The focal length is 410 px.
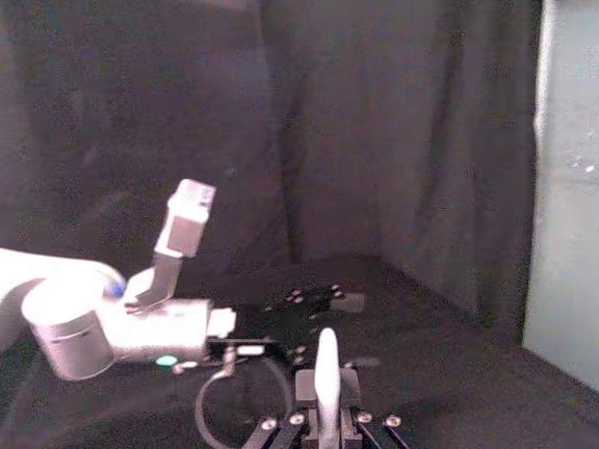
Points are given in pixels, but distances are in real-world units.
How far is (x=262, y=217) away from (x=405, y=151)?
0.31m

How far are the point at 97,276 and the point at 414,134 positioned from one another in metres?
0.63

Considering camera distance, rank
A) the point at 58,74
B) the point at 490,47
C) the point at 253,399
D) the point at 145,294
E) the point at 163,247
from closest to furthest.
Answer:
the point at 163,247 → the point at 145,294 → the point at 253,399 → the point at 58,74 → the point at 490,47

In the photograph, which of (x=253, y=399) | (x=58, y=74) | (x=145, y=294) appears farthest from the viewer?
(x=58, y=74)

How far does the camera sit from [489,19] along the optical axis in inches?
28.79

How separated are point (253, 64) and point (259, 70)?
14mm

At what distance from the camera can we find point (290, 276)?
794 mm

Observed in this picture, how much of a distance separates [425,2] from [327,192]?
0.39m

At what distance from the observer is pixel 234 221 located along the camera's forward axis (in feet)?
2.62

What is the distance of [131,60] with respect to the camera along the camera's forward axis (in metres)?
0.67

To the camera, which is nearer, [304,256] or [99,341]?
[99,341]

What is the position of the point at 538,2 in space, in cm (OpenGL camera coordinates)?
(41.4, 38.6, -71.1)

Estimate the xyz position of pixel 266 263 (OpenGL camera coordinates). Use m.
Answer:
(-0.068, -0.081, -0.846)

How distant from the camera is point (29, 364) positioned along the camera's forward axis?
0.55m

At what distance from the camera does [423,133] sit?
0.80 metres

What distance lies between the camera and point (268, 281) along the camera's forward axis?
78.4cm

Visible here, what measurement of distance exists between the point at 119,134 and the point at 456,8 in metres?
0.64

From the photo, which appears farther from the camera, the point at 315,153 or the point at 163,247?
the point at 315,153

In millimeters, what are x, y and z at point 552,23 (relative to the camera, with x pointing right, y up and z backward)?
(446, 355, -721)

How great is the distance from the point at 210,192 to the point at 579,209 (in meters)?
0.71

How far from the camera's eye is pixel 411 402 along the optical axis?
438 millimetres

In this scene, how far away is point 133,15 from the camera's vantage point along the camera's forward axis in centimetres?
65.1

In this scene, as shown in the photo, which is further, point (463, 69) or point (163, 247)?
point (463, 69)
